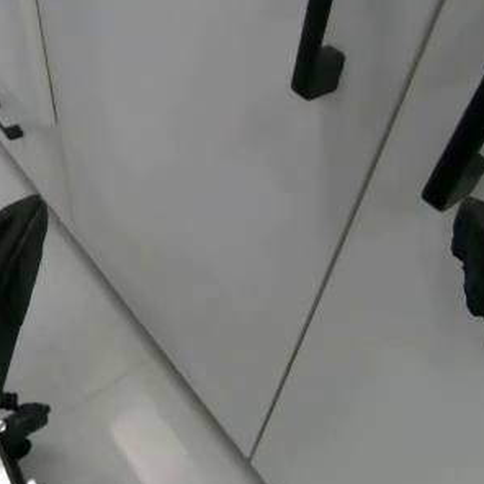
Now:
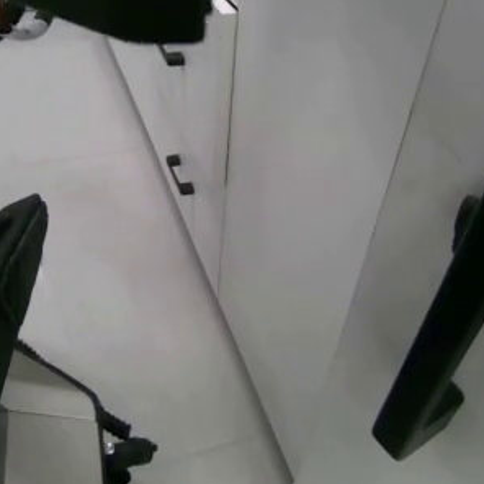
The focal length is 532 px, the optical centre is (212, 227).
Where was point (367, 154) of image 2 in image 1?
[202, 69]
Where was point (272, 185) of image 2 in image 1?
[108, 114]
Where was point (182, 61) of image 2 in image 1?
out of view
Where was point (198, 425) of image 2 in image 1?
[89, 366]
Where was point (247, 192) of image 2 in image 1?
[83, 124]
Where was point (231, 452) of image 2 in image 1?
[128, 380]
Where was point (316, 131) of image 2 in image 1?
[144, 51]
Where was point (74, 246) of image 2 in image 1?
out of view
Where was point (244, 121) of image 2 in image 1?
[61, 49]
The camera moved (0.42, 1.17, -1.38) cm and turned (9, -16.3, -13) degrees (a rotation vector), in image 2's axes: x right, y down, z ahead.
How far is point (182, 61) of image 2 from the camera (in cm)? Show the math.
In image 1: out of view, so can't triangulate
Depth ≈ 70.3 cm
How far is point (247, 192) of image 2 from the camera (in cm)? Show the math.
In image 1: (83, 124)
Lens distortion: small
Corrected for the turn = (83, 124) rotated by (-9, 16.3, 13) degrees = (253, 202)
Parallax in y = 202 − 192 = 10 px
Pixels from centre = 202 − 227 = -25 px
Depth = (focal length × move down − pixels from centre × move ahead) ÷ parallax = (532 × 1.17 − (-25) × (-1.38)) ÷ 10 = (622.44 − 34.5) ÷ 10 = 587.94 ÷ 10 = 58.8 cm
